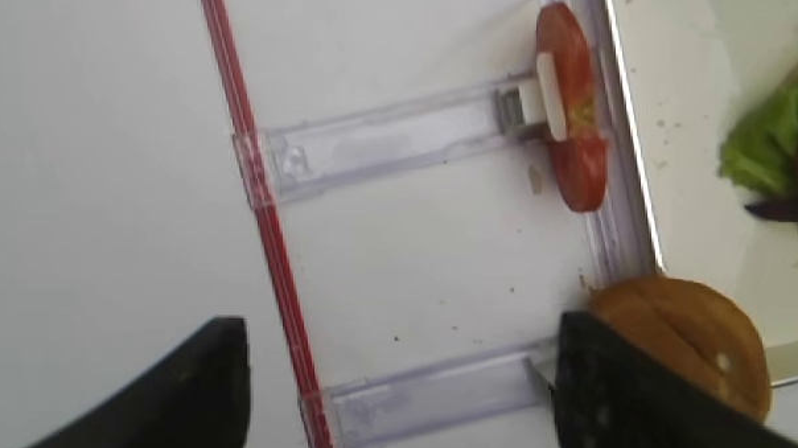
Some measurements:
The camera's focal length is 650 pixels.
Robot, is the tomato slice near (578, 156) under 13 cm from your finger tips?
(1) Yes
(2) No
2
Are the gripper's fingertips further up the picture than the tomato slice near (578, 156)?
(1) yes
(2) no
2
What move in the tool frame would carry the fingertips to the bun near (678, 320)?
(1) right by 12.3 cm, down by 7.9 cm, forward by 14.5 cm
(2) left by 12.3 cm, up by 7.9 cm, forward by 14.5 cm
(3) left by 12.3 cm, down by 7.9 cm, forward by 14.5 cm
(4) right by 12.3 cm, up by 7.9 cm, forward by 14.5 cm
1
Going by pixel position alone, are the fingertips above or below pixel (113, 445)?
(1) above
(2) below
1
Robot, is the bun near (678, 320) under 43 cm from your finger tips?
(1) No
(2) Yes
2
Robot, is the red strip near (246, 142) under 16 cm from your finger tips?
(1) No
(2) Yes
1
